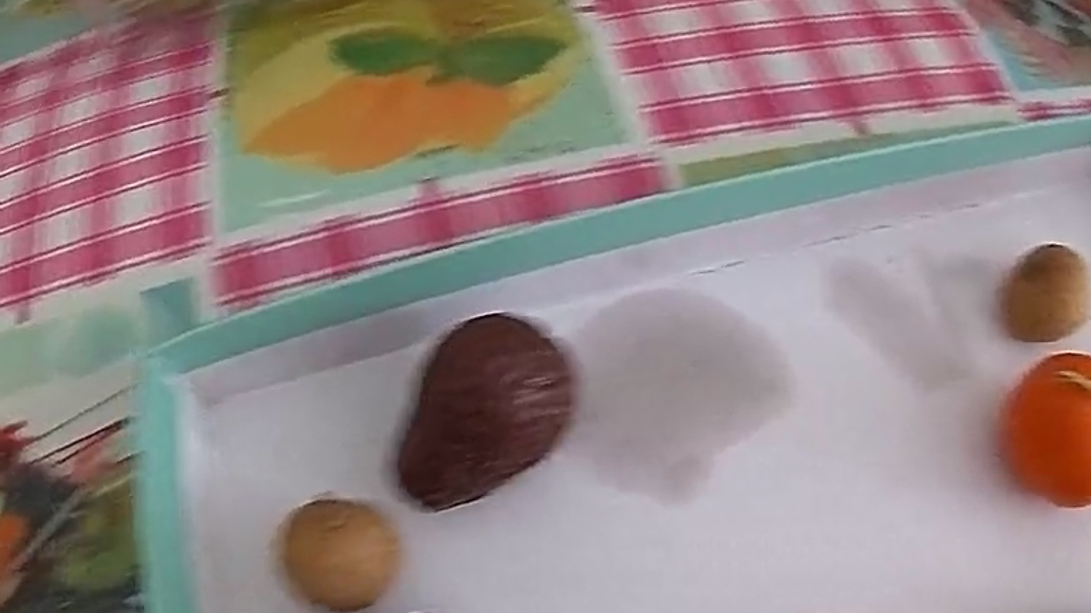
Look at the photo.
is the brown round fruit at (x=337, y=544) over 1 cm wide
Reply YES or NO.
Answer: YES
